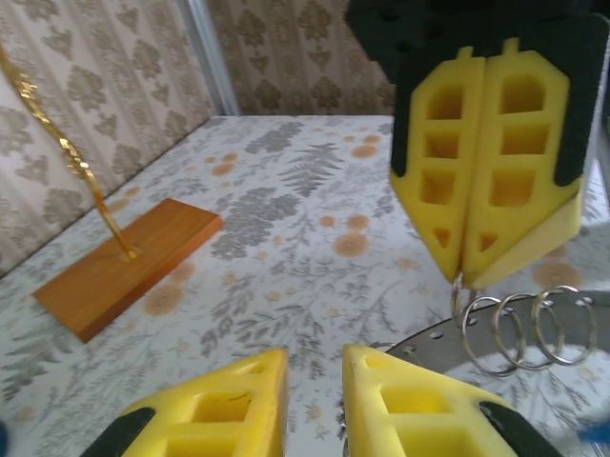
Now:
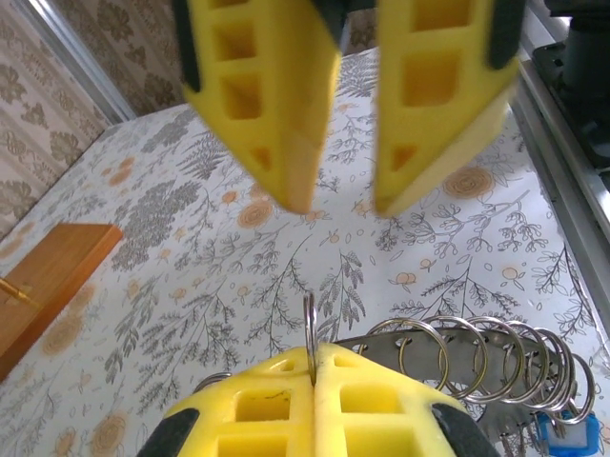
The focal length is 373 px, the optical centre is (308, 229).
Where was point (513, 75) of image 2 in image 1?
moved
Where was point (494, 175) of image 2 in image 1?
[584, 278]
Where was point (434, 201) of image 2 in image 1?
[521, 284]
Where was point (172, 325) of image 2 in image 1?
[265, 323]
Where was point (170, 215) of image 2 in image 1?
[268, 221]
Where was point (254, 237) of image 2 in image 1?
[347, 266]
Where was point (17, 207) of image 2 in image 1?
[127, 169]
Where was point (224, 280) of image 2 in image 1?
[316, 297]
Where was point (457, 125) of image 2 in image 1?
moved
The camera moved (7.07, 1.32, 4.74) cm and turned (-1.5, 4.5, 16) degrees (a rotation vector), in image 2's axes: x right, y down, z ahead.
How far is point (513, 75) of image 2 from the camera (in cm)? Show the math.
Match in image 1: it moved, so can't triangulate
Estimated depth ≈ 6.6 cm
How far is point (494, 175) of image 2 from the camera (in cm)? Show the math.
Match in image 1: (584, 278)
Lens distortion: small
Corrected for the turn = (584, 278) rotated by (1.5, -4.5, -16) degrees = (543, 196)
Shift in x = 543 − 494 = 49 px
Pixels from centre = 543 − 308 = 235 px
Depth = (focal length × move right − pixels from centre × move ahead) ÷ shift = (373 × 7.07 − 235 × 4.74) ÷ 49 = (2637.11 − 1113.9) ÷ 49 = 1523.21 ÷ 49 = 31.1 cm
